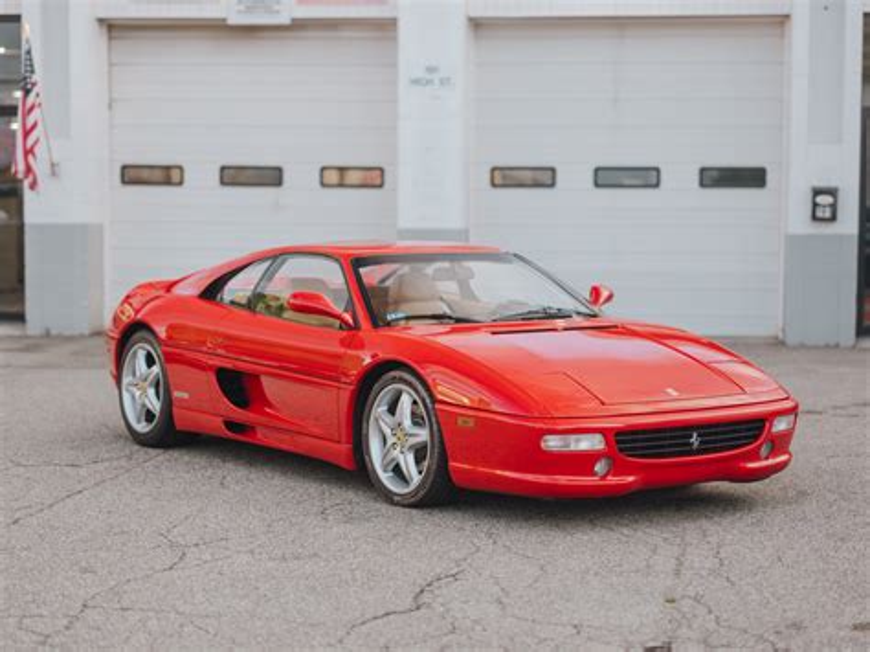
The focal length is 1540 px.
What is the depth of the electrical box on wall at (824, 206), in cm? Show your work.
Endpoints: (824, 187), (824, 222)
Real size ~ 33.5 cm
Size in pixels = 222 - 187 = 35 px
Distance from the camera = focal length * real size / size in pixels = 1540 * 33.5 / 35 = 1474.0 cm
